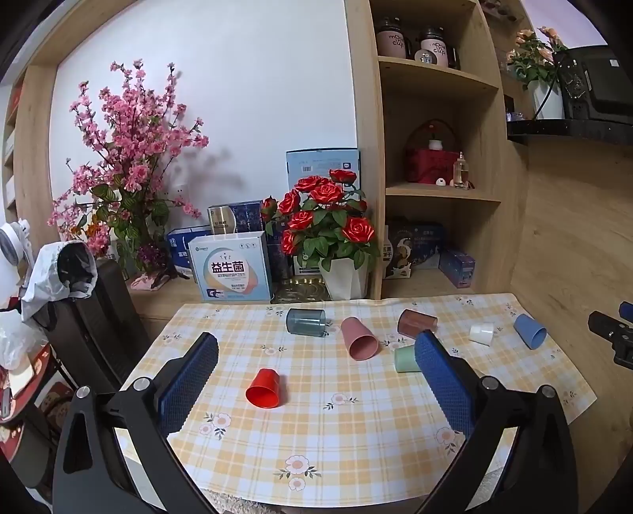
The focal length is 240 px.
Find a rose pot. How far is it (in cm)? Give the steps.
Location: (344, 277)
Opposite edges: (324, 281), (368, 277)
Span in pixels = sqrt((368 - 324)^2 + (281 - 277)^2) = 44 px
Real span ≈ 13.8 cm
Depth = focal length * real span / span in pixels = 240 * 13.8 / 44 = 75.3 cm
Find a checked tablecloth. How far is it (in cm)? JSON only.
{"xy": [336, 435], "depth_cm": 35.5}
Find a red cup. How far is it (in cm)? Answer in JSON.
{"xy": [264, 388], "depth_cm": 43.2}
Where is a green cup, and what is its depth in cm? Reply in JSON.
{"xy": [406, 358], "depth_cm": 45.9}
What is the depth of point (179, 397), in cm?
6.9
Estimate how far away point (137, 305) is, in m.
0.839
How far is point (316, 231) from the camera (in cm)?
61.3
